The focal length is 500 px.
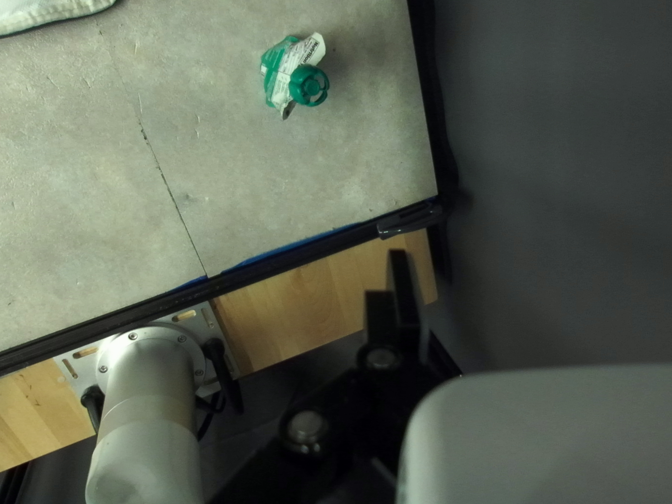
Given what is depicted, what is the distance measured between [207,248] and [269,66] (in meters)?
0.217

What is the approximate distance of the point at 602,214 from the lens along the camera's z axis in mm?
400

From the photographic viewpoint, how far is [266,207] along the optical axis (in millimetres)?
581

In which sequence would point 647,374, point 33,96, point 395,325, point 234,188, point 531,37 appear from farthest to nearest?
point 234,188 → point 33,96 → point 531,37 → point 395,325 → point 647,374

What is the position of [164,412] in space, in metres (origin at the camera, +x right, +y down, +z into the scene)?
(-0.162, 0.153, 0.476)

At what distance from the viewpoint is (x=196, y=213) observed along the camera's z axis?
0.562 metres

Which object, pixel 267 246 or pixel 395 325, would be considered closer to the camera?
pixel 395 325

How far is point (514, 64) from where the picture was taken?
0.446 meters

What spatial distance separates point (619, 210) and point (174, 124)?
0.419m

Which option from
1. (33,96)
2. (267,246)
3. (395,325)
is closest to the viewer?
(395,325)

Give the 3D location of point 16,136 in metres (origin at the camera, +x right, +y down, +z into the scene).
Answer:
(-0.308, -0.112, 0.482)

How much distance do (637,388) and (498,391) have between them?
0.84 inches

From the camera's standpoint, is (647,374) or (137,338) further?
(137,338)

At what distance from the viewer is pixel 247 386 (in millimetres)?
763

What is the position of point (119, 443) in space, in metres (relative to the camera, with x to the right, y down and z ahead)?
(-0.197, 0.174, 0.455)

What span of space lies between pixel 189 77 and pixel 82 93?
0.333 feet

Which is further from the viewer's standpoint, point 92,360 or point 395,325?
point 92,360

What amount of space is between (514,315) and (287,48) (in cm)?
38.7

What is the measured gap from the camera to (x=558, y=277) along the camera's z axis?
484 mm

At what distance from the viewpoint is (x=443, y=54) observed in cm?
55.0

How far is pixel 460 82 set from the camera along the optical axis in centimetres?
53.7

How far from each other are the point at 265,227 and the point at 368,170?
140 millimetres

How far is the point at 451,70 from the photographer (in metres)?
0.543
